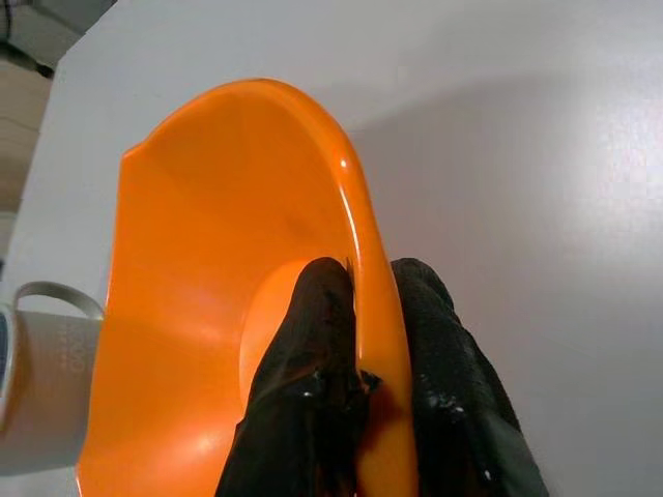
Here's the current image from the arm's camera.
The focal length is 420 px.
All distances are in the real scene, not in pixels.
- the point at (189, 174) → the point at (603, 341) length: 146mm.
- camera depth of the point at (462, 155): 151mm.
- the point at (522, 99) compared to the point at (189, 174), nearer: The point at (522, 99).
